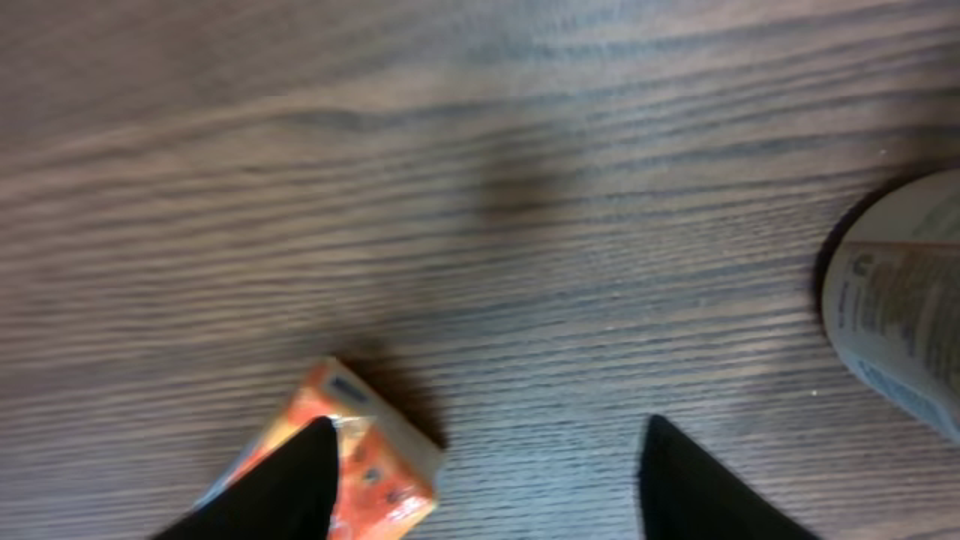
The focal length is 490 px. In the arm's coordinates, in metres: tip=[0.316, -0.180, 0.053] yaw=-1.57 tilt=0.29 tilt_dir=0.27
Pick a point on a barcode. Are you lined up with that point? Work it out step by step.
Barcode: pixel (918, 405)
Going straight down, the gripper lands at: (493, 344)
Offset right in the image ≈ 0.100 m
Offset up in the image ≈ 0.001 m
Image right, in the arm's axes = (cos(yaw), sin(yaw)) = (cos(-1.57), sin(-1.57)) = (0.001, -1.000)
Image up, in the arm's axes = (-sin(yaw), cos(yaw)) = (1.000, 0.001)
Move = offset right × image right + offset up × image up = 0.100 × (0.001, -1.000) + 0.001 × (1.000, 0.001) = (0.001, -0.100) m
Target = tip + move = (0.316, -0.180) + (0.001, -0.100) = (0.317, -0.280) m
Distance to move = √(0.001² + (-0.100)²) = 0.100 m
Lined up (within 0.02 m)? 0.100 ≥ 0.02, so no
